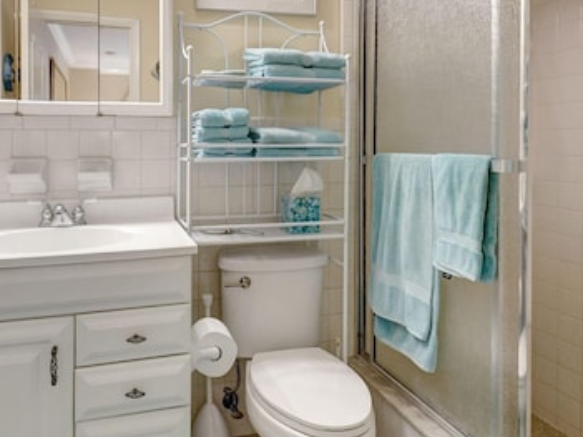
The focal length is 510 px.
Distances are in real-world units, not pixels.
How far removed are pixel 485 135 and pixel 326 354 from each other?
2.92 ft

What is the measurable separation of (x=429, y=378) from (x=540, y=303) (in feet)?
2.40

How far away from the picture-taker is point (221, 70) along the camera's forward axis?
6.27 feet

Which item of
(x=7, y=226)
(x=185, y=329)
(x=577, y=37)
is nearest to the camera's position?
(x=185, y=329)

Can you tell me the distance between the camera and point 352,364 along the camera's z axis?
215 centimetres

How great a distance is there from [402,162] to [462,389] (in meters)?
0.73

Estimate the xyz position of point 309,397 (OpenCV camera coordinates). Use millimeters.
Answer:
(47, 514, 1516)

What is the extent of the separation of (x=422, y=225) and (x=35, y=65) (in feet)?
4.53

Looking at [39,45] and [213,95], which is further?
[213,95]

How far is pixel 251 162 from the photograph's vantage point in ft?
6.16

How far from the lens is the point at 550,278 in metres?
2.17

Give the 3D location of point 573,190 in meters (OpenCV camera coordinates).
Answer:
(1.08, -0.12, 2.06)

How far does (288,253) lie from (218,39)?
0.86 metres

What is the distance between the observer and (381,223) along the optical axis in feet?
6.23

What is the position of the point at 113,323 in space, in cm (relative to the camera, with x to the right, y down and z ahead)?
(-47, 27, 133)

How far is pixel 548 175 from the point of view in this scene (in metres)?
2.15

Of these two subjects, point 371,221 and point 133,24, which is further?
point 371,221

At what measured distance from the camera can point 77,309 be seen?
51.2 inches

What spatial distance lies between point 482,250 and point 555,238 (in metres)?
0.90

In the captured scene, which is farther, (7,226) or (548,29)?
(548,29)

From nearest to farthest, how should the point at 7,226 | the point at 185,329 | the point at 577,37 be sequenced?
the point at 185,329
the point at 7,226
the point at 577,37

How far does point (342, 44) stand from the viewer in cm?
209

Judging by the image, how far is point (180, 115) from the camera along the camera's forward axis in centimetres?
187
